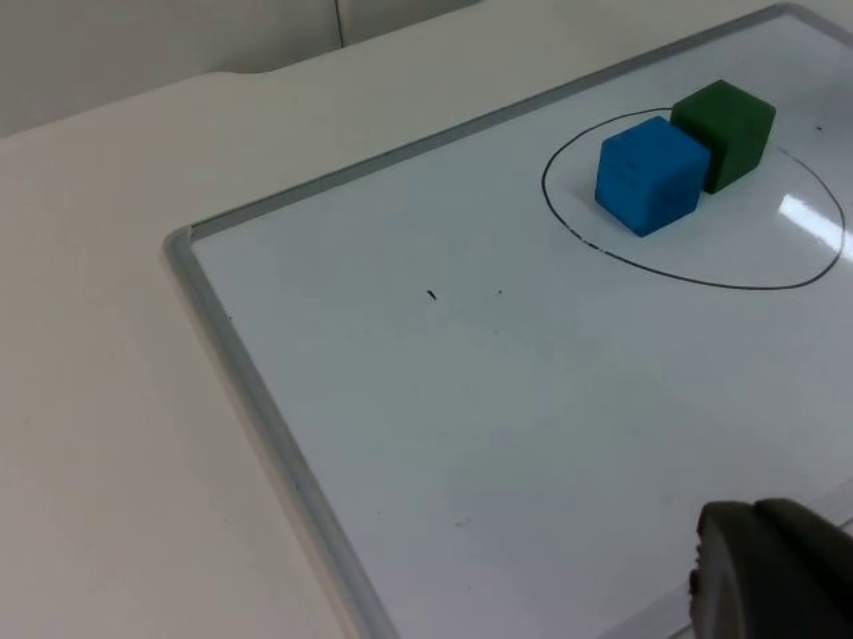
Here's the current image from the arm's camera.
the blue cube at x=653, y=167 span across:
77 millimeters
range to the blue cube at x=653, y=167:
518 millimeters
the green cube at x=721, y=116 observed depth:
549 millimeters
